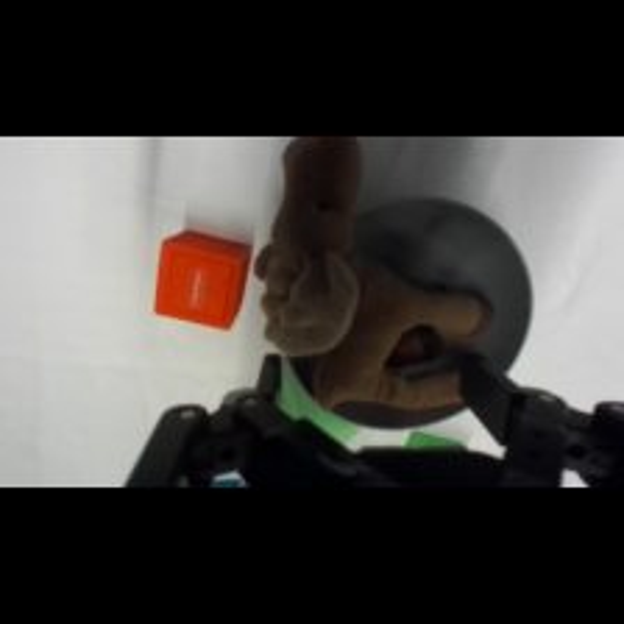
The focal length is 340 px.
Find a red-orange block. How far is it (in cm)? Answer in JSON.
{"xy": [201, 279], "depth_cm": 23.3}
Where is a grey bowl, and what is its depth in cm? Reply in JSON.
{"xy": [505, 279], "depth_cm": 23.8}
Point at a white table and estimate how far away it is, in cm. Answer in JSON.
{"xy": [84, 224], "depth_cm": 26.7}
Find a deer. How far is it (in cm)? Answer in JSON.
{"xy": [327, 285], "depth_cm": 17.4}
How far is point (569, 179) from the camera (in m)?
0.26
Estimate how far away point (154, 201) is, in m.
0.26
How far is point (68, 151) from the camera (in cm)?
24.8
